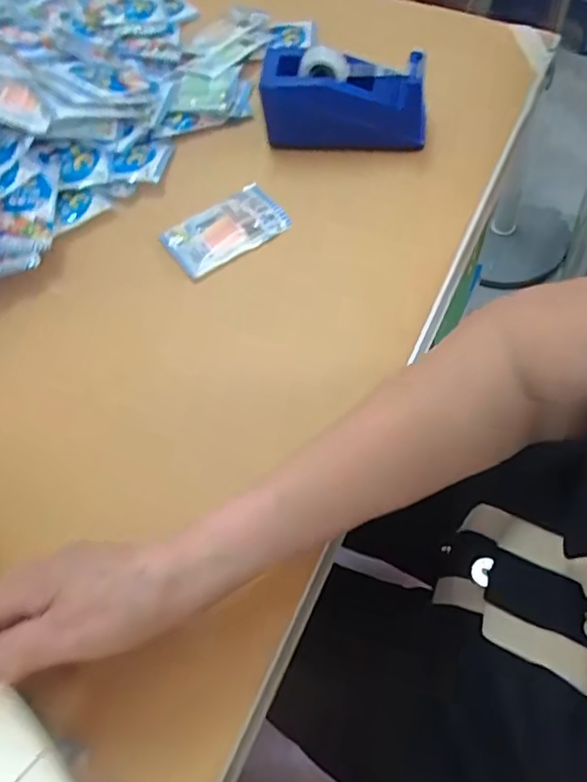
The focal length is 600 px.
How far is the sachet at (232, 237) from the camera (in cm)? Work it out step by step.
Edges: (174, 259), (276, 203)
True span ≈ 10.3 cm
Apparent span = sqrt((276 - 174)^2 + (259 - 203)^2) = 116 px
Distance = focal length * true span / apparent span = 600 * 10.3 / 116 = 53.3 cm
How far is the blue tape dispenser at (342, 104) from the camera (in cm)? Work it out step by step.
Edges: (260, 98), (425, 101)
True span ≈ 15.1 cm
Apparent span = sqrt((425 - 260)^2 + (101 - 98)^2) = 165 px
Distance = focal length * true span / apparent span = 600 * 15.1 / 165 = 54.9 cm
